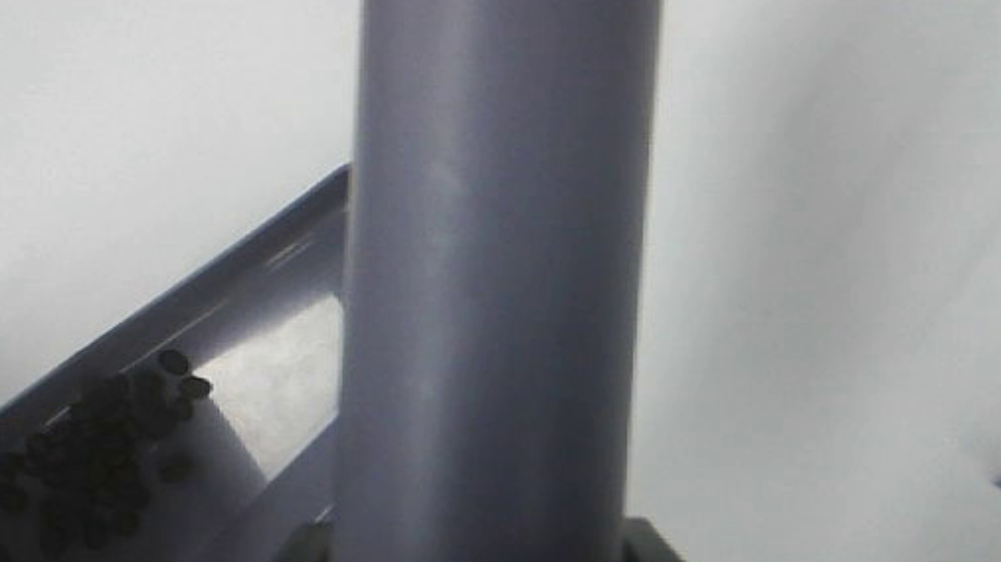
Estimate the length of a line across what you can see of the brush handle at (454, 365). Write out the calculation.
Physical span ≈ 2.9 cm
Endpoints: (344, 359), (631, 377)
Apparent span = √((631 − 344)² + (377 − 359)²) = 288 px
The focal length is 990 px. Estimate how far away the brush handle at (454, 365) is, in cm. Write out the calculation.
Depth = focal length × physical span / apparent span = 990 × 2.9 / 288 = 10.0 cm
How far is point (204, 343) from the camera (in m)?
0.370
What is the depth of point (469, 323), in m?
0.094
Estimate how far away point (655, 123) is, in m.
0.356
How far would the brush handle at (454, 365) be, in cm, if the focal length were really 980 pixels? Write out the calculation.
Depth = focal length × physical span / apparent span = 980 × 2.9 / 288 = 9.9 cm
